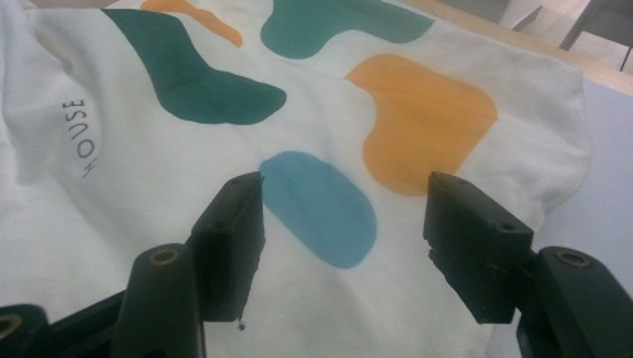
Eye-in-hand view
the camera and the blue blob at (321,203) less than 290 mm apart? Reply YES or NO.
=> YES
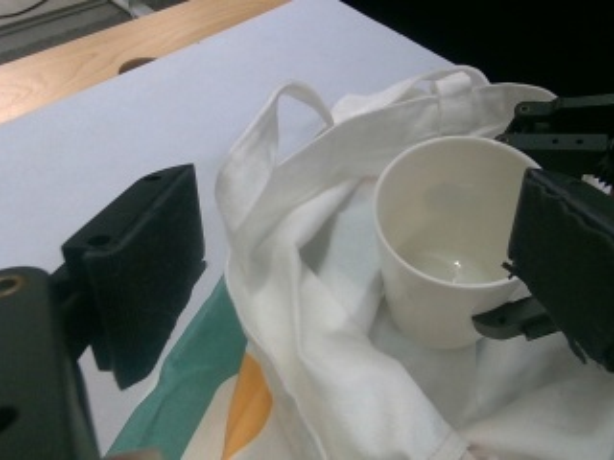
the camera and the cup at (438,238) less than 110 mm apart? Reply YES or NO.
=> NO
